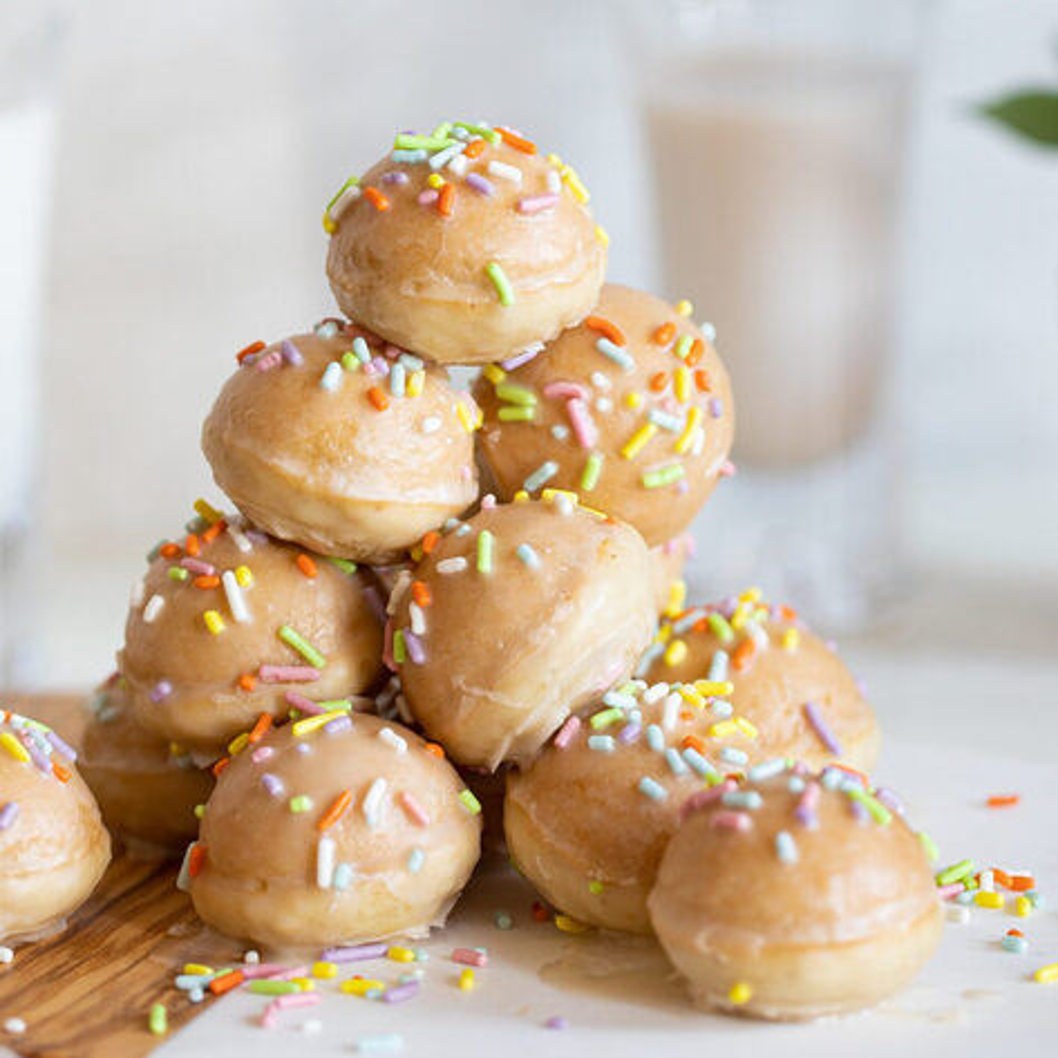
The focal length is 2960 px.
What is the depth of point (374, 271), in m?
0.412
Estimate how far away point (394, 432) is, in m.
0.410
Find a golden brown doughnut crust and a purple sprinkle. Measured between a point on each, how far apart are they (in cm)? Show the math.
Golden brown doughnut crust: pixel (365, 835), depth ≈ 39.4 cm
Purple sprinkle: pixel (354, 953), depth ≈ 39.5 cm
Difference in the image plane ≈ 1.6 cm
Depth difference = 39.5 − 39.4 = 0.1 cm
Distance = √(difference in the image plane² + depth difference²) = √(1.6² + 0.1²) = 1.6 cm
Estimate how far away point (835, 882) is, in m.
0.369
